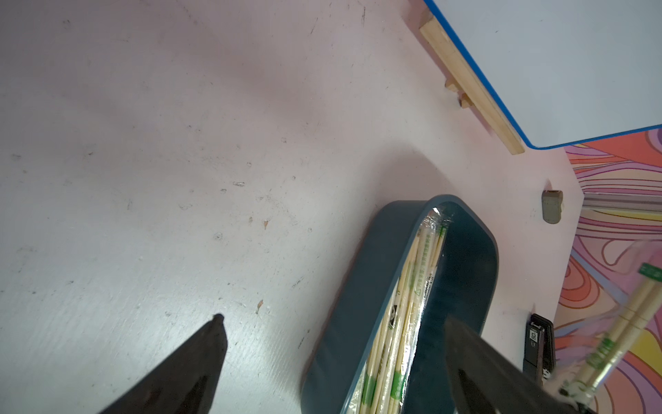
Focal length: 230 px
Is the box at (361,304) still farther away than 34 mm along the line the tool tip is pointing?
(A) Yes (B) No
A

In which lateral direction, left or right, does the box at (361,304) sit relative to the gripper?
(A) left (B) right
B

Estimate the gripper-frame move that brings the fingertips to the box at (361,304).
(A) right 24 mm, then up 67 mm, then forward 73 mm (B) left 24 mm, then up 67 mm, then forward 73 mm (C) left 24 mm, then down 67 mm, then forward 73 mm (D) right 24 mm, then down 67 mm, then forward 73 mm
D

